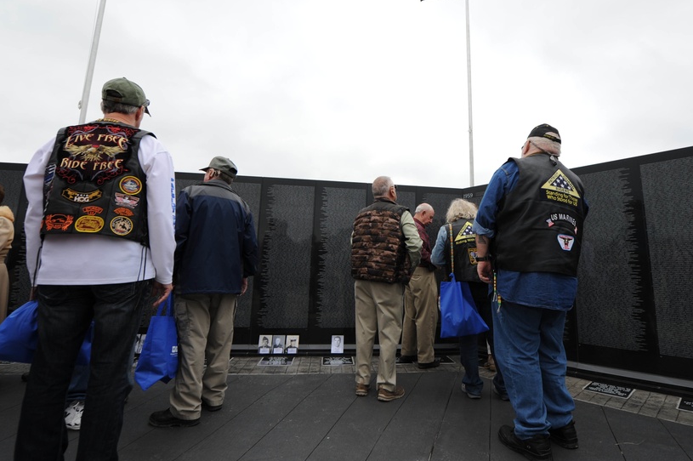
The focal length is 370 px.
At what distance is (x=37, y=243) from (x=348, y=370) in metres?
3.10

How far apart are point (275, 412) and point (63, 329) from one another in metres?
1.75

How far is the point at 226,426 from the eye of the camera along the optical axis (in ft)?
9.15

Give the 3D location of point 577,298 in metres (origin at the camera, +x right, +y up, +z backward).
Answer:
(2.56, -0.75, -3.94)

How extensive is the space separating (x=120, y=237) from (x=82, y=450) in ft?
3.02

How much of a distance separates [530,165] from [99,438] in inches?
106

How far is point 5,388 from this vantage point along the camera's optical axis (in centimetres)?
369

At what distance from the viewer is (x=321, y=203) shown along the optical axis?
16.7ft

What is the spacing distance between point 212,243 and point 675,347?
13.9 feet

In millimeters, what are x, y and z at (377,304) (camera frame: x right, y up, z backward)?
(292, -657, -3331)

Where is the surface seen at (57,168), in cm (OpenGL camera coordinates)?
(-132, 29, -181)

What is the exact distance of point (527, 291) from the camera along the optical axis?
2.20 meters

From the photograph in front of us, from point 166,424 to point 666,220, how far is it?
15.4 feet

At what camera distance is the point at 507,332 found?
7.76 feet

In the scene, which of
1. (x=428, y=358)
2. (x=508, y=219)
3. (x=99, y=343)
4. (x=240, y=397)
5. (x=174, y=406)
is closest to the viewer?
(x=99, y=343)

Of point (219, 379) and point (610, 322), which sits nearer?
point (219, 379)

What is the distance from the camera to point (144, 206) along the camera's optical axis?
189 cm

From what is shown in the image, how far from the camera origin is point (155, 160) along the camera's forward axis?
1.87 meters

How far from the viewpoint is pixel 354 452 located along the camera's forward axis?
7.72 feet

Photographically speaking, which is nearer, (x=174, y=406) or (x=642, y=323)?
(x=174, y=406)

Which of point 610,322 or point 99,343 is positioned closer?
point 99,343

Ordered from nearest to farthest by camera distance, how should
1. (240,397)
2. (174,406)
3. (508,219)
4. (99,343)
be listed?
(99,343) → (508,219) → (174,406) → (240,397)

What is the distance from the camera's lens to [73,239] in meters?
1.77
